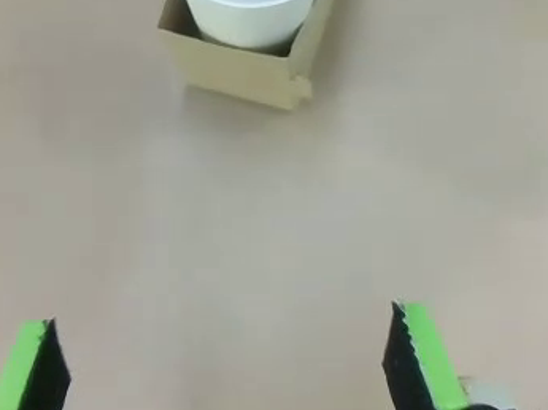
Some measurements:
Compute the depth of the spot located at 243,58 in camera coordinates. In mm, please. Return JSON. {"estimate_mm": 318}
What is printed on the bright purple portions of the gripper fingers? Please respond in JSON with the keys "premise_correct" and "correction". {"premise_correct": false, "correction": "The gripper fingers are bright green and black, not purple, and no printing is visible on them."}
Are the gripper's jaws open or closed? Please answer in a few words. They are open.
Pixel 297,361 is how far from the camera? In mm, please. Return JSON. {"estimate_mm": 376}
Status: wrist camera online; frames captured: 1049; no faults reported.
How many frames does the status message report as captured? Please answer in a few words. 1049 frames.
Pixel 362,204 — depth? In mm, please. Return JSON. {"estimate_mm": 390}
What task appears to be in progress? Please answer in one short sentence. The task appears to involve placing a white object into a box or removing it from one, although the image alone does not confirm which.
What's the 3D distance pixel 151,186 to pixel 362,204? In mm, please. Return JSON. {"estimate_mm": 148}
